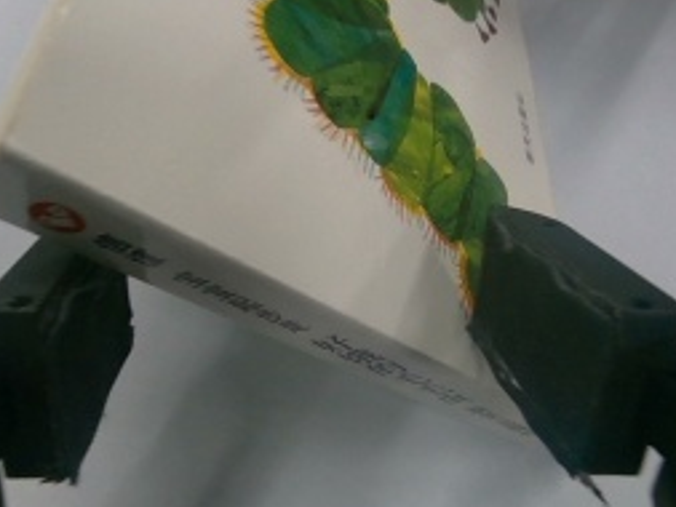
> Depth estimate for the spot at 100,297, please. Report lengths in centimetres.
7.8 centimetres
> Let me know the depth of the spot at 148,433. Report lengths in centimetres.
12.8 centimetres
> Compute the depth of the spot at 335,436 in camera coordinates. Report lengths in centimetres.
13.6 centimetres
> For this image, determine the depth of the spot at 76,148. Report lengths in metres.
0.061 metres
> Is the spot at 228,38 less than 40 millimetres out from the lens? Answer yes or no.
no
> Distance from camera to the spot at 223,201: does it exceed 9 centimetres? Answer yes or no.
no
